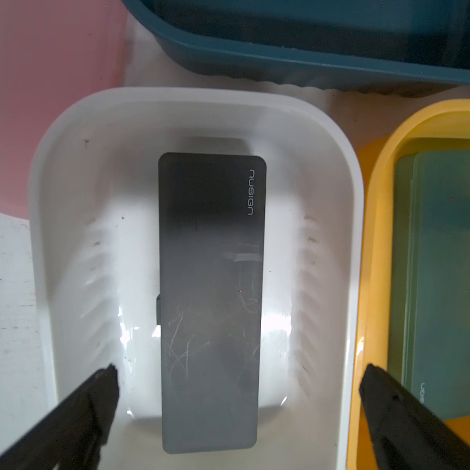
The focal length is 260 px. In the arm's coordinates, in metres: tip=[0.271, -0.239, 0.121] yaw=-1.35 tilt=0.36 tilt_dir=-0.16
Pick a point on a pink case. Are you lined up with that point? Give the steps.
Pink case: at (50, 44)
Spot straight below the gripper: (223, 292)
Gap right in the image ≈ -0.100 m
Gap up in the image ≈ 0.144 m
Image right, in the arm's axes = (cos(yaw), sin(yaw)) = (cos(-1.35), sin(-1.35)) = (0.219, -0.976)
Image up, in the arm's axes = (-sin(yaw), cos(yaw)) = (0.976, 0.219)
Move = gap right × image right + gap up × image up = -0.100 × (0.219, -0.976) + 0.144 × (0.976, 0.219) = (0.119, 0.129) m
Target = tip + move = (0.271, -0.239) + (0.119, 0.129) = (0.390, -0.110) m
Length of the move = √(0.119² + 0.129²) = 0.176 m
Lined up (within 0.02 m)? 0.176 ≥ 0.02, so no
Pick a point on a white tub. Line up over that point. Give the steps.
White tub: at (94, 172)
Spot straight below the gripper: (223, 292)
Gap right in the image ≈ -0.079 m
Gap up in the image ≈ 0.074 m
Image right, in the arm's axes = (cos(yaw), sin(yaw)) = (cos(-1.35), sin(-1.35)) = (0.219, -0.976)
Image up, in the arm's axes = (-sin(yaw), cos(yaw)) = (0.976, 0.219)
Move = gap right × image right + gap up × image up = -0.079 × (0.219, -0.976) + 0.074 × (0.976, 0.219) = (0.055, 0.093) m
Target = tip + move = (0.271, -0.239) + (0.055, 0.093) = (0.326, -0.146) m
Length of the move = √(0.055² + 0.093²) = 0.108 m
Lined up before the move (within 0.02 m)? 0.108 ≥ 0.02, so no
